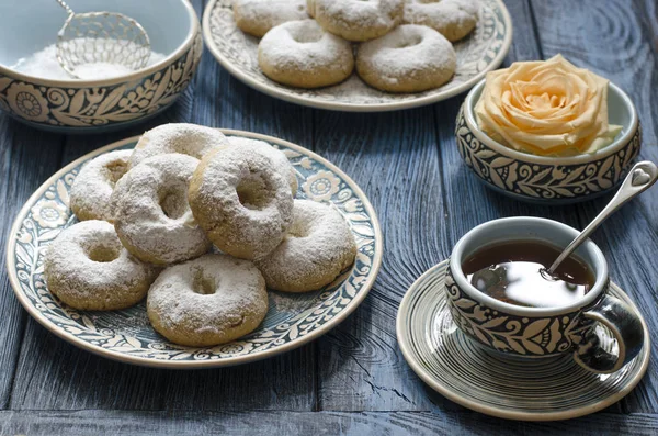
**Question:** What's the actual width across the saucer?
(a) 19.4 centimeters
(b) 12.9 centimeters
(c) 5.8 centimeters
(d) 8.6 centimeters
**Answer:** b

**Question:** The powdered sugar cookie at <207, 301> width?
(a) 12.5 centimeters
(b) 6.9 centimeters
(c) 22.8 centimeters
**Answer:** b

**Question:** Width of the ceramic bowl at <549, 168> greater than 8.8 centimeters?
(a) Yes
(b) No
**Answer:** a

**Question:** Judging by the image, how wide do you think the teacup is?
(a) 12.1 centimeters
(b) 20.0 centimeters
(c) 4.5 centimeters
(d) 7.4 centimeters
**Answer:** d

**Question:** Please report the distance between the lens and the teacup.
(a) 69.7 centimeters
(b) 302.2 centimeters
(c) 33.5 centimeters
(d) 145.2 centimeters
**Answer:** a

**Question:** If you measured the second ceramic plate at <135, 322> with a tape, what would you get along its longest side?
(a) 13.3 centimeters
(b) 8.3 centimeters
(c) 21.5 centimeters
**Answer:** c

